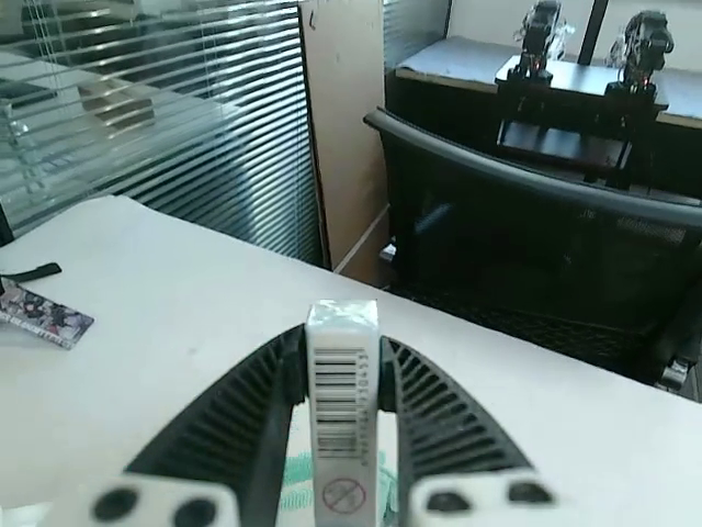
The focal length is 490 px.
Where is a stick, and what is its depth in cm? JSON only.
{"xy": [342, 407], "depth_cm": 12.8}
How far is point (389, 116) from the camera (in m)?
0.634
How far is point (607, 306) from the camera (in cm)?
66.7
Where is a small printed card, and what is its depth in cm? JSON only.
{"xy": [44, 313], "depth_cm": 55.8}
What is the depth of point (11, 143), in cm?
71.1
